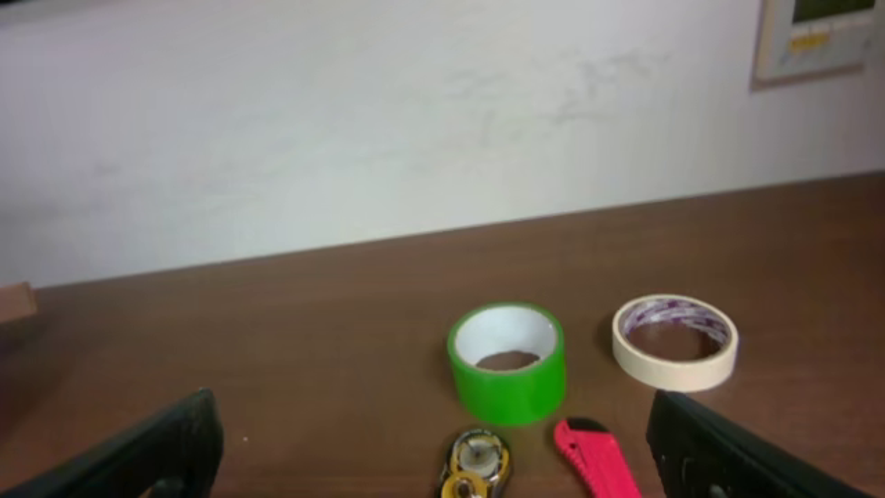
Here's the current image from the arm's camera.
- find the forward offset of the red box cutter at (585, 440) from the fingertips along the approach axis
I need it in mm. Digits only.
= 144
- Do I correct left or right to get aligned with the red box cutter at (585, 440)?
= right
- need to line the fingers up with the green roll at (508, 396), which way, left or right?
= right
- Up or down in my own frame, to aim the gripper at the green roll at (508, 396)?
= down
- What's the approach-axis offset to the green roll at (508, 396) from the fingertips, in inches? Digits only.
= 6.9
